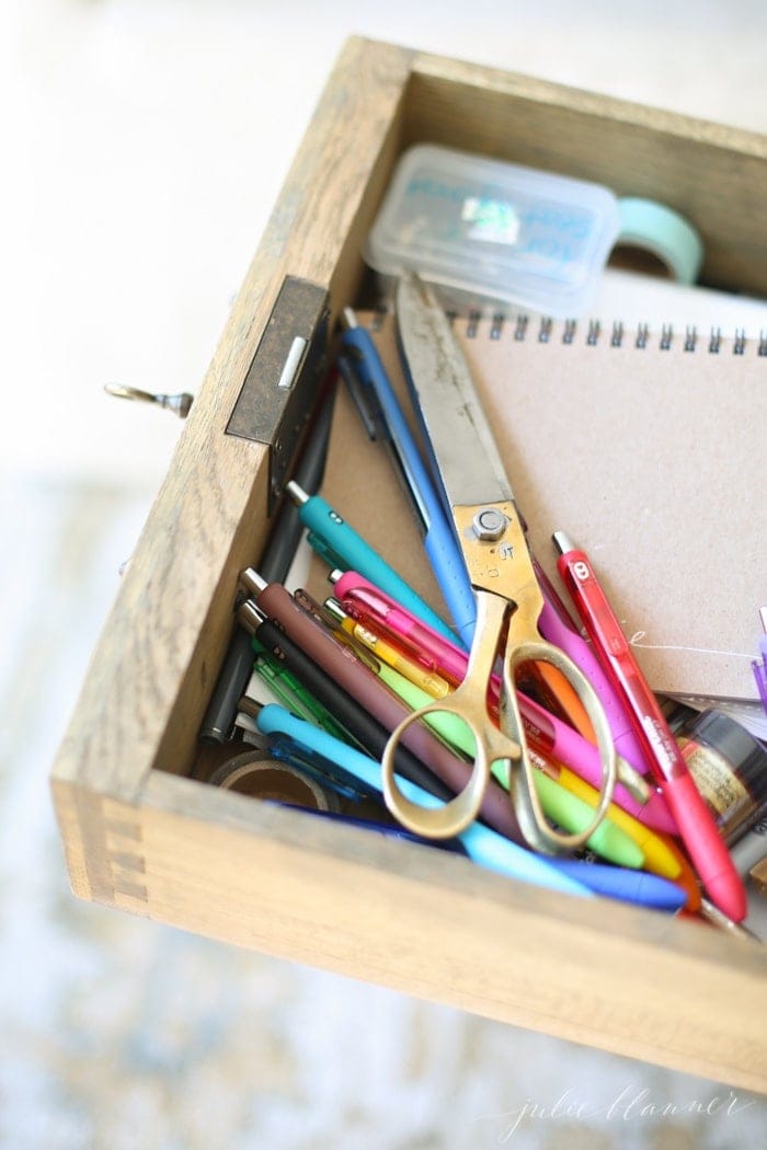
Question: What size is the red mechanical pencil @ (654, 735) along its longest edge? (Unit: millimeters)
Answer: 130

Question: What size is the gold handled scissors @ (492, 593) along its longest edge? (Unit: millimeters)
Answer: 181

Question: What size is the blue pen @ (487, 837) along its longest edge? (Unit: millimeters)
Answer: 132

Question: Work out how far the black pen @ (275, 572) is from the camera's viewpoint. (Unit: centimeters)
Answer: 63.6

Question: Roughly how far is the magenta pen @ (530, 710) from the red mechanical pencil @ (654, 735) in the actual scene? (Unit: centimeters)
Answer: 3.8

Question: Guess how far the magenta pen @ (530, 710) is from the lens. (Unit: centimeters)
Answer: 59.2

